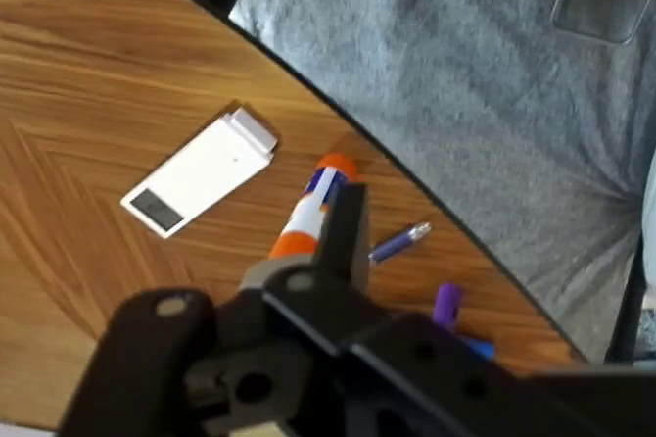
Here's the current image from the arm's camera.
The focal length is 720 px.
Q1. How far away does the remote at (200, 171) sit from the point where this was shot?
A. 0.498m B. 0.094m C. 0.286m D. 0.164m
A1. A

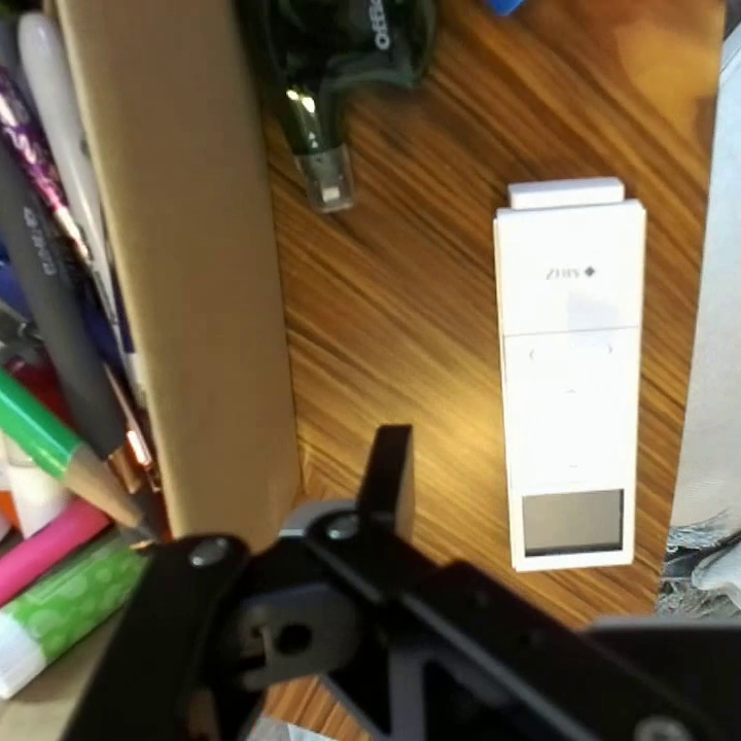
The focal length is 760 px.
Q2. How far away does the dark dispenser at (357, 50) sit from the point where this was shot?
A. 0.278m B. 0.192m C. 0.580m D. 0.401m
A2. B

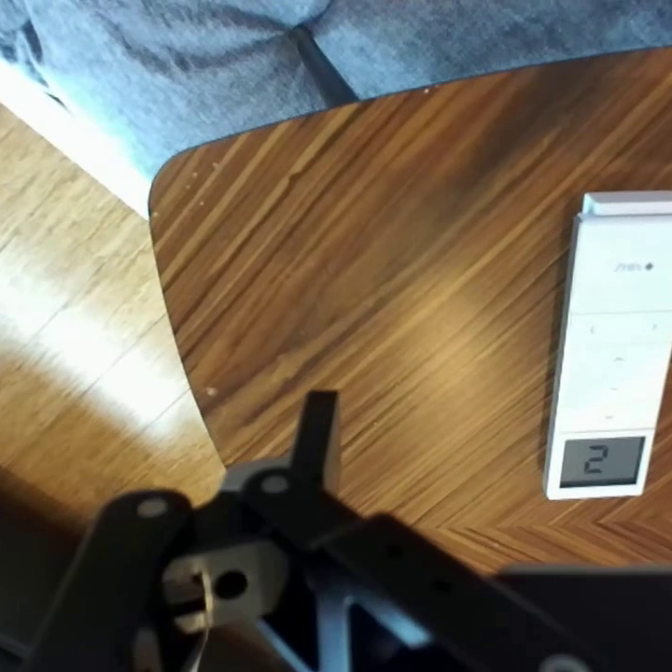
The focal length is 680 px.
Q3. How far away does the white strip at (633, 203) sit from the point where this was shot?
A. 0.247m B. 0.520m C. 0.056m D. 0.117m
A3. A

